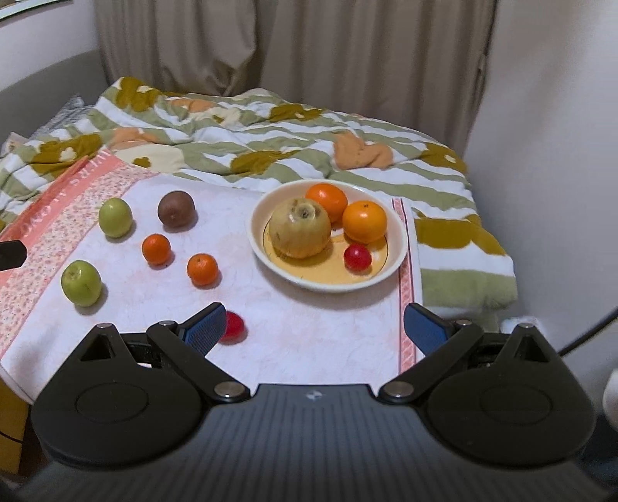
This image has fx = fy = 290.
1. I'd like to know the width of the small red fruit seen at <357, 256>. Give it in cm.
about 3.2cm
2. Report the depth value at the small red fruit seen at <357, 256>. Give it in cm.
about 32.8cm
